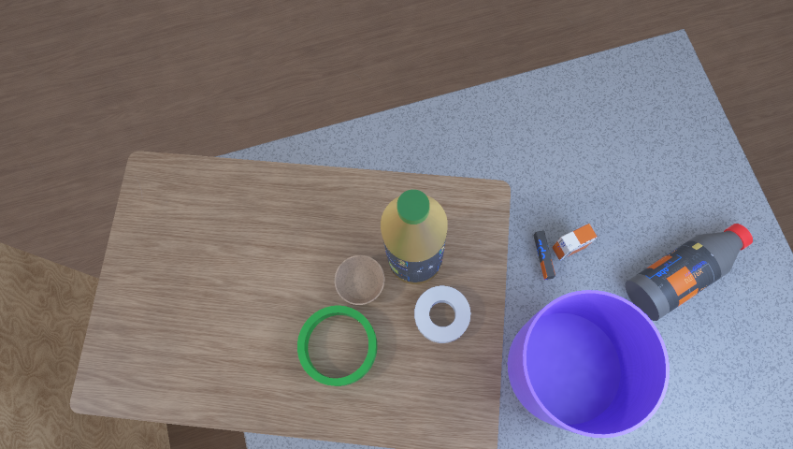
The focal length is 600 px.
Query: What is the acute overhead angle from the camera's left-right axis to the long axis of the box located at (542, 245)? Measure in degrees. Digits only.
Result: 80
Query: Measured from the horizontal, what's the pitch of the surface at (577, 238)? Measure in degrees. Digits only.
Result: 1
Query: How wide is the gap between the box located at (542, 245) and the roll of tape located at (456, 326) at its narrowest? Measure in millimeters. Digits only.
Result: 101
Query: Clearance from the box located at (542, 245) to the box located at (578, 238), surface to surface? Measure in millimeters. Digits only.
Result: 8
